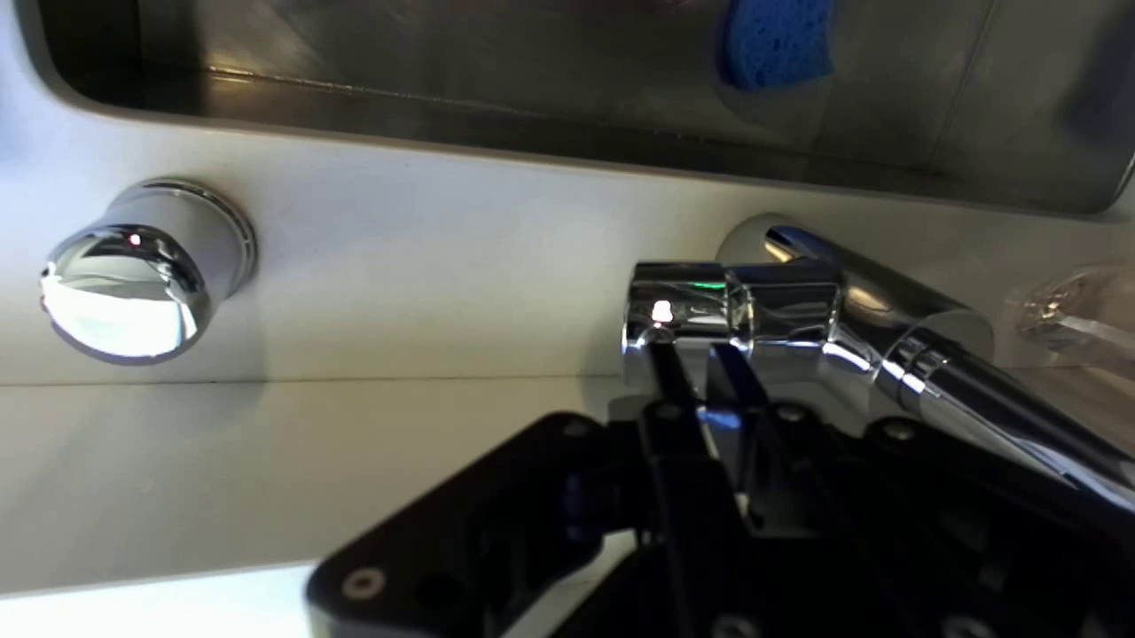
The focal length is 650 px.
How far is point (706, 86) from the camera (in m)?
0.450
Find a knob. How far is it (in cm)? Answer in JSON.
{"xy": [678, 307], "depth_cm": 22.4}
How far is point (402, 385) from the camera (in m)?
0.271
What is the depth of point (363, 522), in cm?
19.9
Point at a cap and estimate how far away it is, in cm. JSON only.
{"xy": [146, 270], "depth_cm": 17.7}
